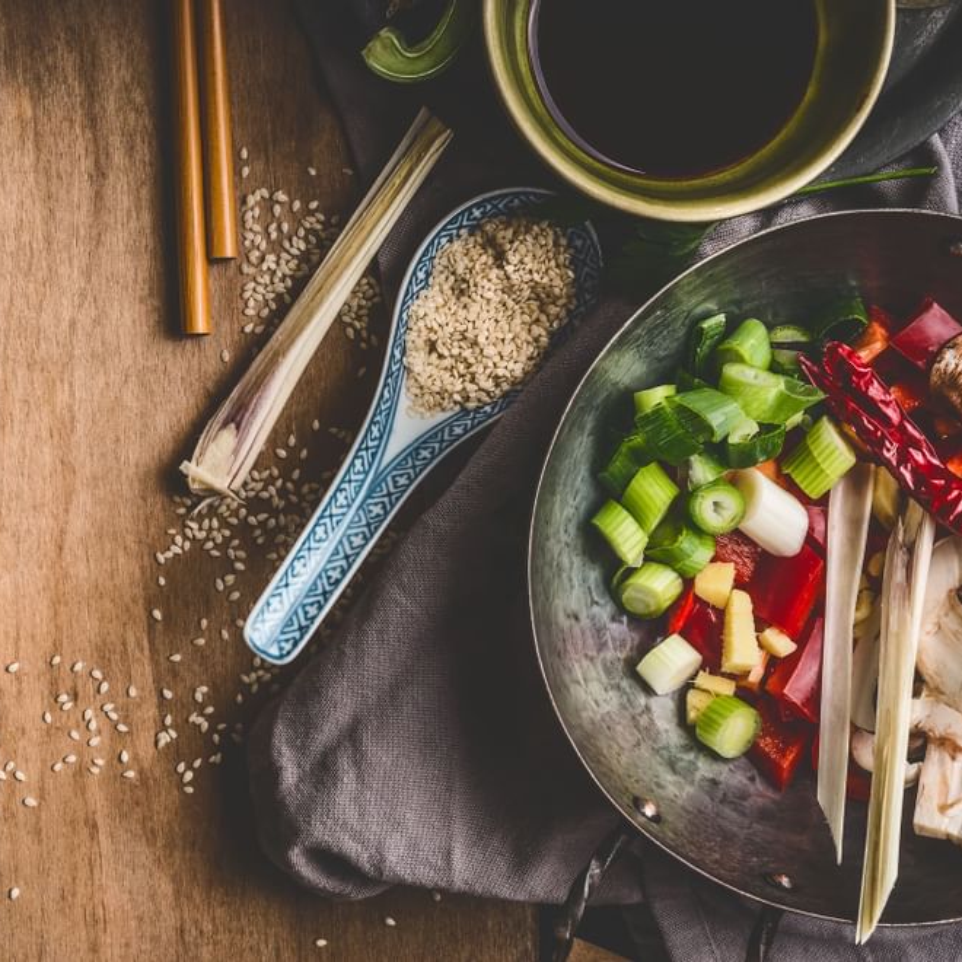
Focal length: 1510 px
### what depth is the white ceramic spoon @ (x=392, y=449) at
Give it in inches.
Approximately 16.6 in.

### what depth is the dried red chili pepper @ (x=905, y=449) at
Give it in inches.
Approximately 15.2 in.

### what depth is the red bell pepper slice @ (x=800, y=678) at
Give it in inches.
Approximately 15.6 in.

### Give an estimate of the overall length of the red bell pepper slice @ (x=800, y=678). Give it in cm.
Approximately 2.7 cm.

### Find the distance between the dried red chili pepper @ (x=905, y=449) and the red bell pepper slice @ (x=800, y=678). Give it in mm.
Approximately 65 mm.

